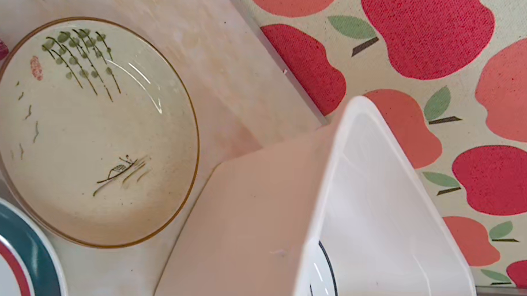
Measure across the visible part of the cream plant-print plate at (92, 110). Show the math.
True size ≈ 17.4 cm
Edges: (79, 18), (111, 247)
Apparent size = √((111 - 79)² + (247 - 18)²) = 231 px
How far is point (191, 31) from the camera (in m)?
0.442
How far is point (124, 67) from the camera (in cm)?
35.5
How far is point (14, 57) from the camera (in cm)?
26.9
